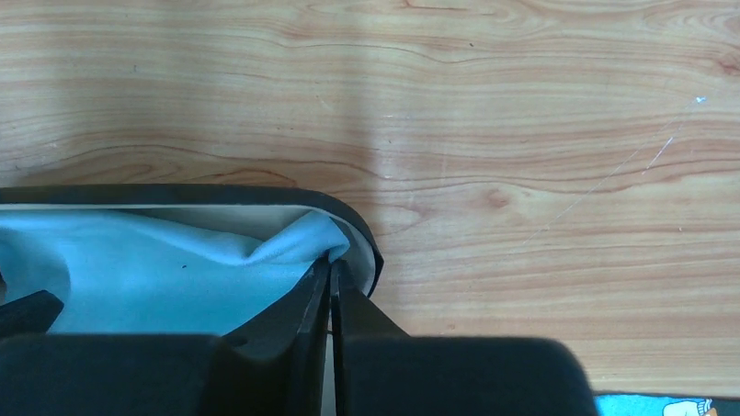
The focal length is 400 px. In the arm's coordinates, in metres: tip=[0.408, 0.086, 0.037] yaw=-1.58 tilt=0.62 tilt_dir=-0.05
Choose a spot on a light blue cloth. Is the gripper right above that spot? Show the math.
Light blue cloth: at (145, 275)
Spot straight below the gripper: (331, 257)
Error right in the picture: about -0.073 m
Error up in the picture: about -0.004 m
Picture right, in the arm's axes = (cos(yaw), sin(yaw)) = (cos(-1.58), sin(-1.58)) = (-0.009, -1.000)
Picture up, in the arm's axes = (-sin(yaw), cos(yaw)) = (1.000, -0.009)
Move = error right * picture right + error up * picture up = -0.073 * (-0.009, -1.000) + (-0.004) * (1.000, -0.009) = (-0.003, 0.073) m
Goal = tip + move = (0.408, 0.086) + (-0.003, 0.073) = (0.405, 0.159) m
Length of the move = sqrt((-0.003)^2 + 0.073^2) = 0.073 m
Lined up (within 0.02 m)? 0.073 >= 0.02, so no
